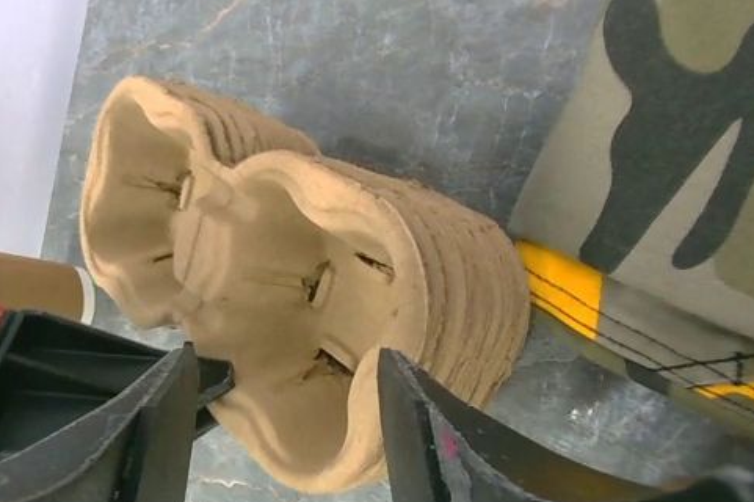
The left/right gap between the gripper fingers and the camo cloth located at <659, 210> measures 0.12 m to the right.
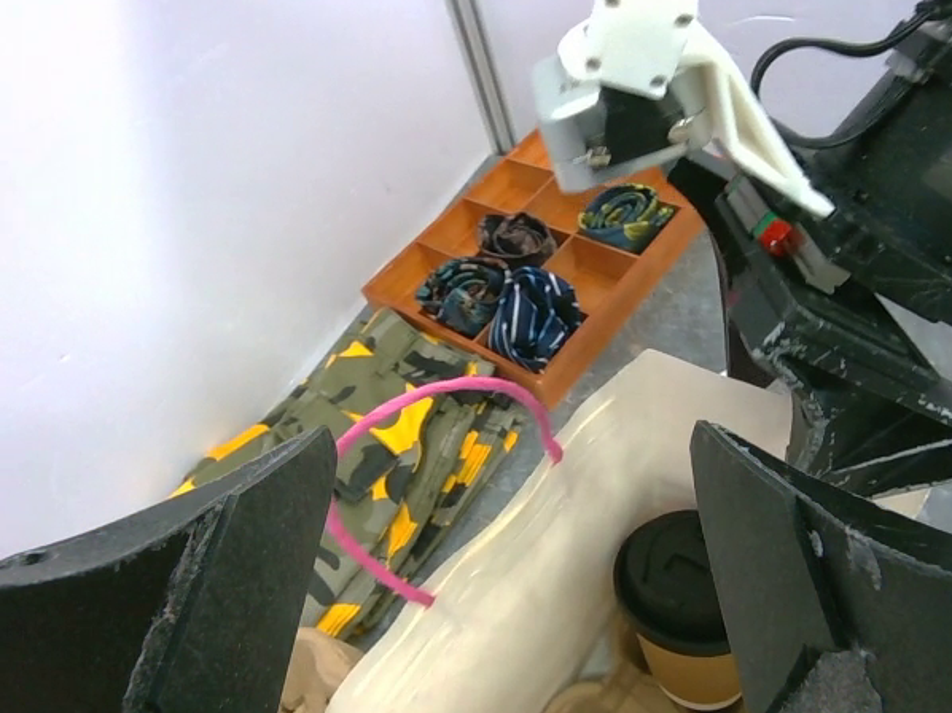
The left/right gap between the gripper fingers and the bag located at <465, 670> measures 0.02 m to the left.
